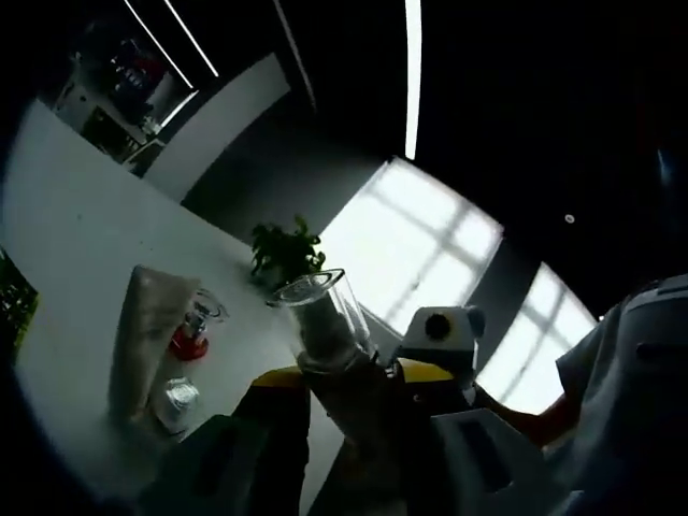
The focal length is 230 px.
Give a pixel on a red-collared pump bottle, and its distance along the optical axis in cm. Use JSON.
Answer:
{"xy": [194, 331], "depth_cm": 14.2}

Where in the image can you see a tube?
[145,335]

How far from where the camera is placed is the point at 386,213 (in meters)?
2.649

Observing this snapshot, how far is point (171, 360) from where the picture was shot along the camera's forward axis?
12.4 centimetres

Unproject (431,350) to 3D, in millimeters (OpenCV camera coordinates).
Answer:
(81, 90, 198)

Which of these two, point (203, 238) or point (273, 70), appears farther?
point (273, 70)

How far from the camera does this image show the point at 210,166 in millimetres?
2485

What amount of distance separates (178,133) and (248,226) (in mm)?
1521

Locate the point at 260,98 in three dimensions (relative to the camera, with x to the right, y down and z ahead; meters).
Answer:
(-1.159, -2.112, 2.303)

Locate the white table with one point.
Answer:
[75, 247]

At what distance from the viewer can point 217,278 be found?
0.633 meters

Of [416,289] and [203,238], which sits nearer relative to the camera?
[203,238]

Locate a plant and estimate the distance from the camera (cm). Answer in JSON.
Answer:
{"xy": [282, 251], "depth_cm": 94.7}

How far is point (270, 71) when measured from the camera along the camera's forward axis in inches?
81.83

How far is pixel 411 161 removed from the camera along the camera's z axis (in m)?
2.790

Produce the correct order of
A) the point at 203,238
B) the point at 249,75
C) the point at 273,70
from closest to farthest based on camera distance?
the point at 203,238
the point at 249,75
the point at 273,70

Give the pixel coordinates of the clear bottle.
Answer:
[326, 319]

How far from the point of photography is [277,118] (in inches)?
114.78

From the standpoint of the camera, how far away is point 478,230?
243.3cm

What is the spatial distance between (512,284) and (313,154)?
3.052m

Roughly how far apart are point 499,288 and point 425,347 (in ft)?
8.583

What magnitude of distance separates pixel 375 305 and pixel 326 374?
2403mm
